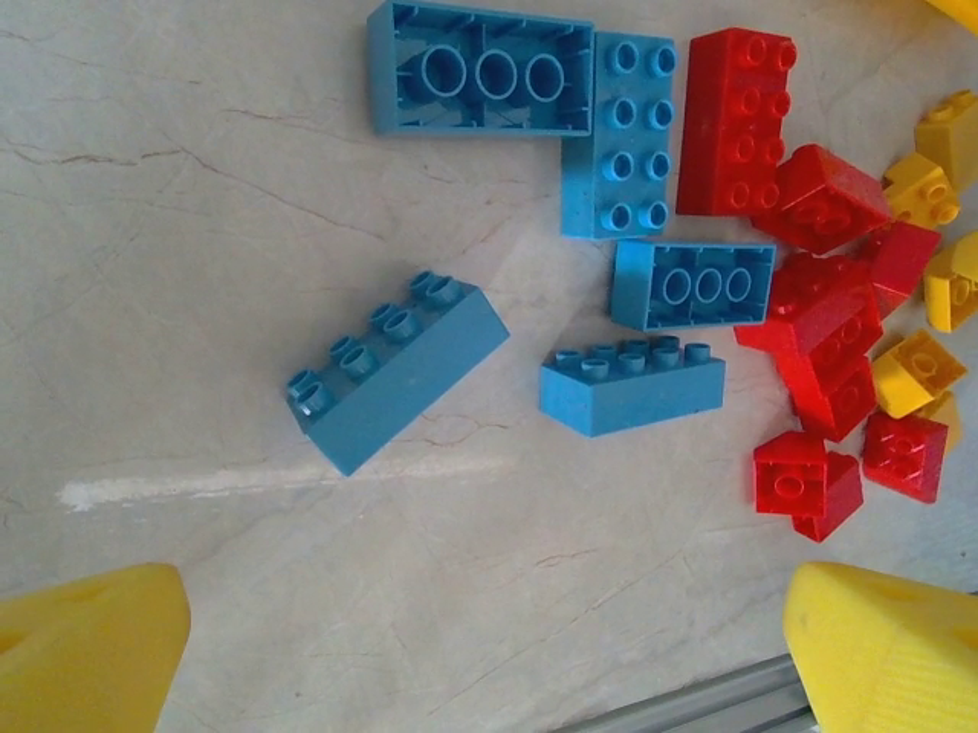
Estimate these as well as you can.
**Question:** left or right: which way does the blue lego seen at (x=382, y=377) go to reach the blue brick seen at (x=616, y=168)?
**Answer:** Right.

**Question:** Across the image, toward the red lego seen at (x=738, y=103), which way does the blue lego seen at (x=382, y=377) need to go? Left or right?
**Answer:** Right.

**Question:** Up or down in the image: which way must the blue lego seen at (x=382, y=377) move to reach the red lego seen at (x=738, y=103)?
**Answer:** Up.

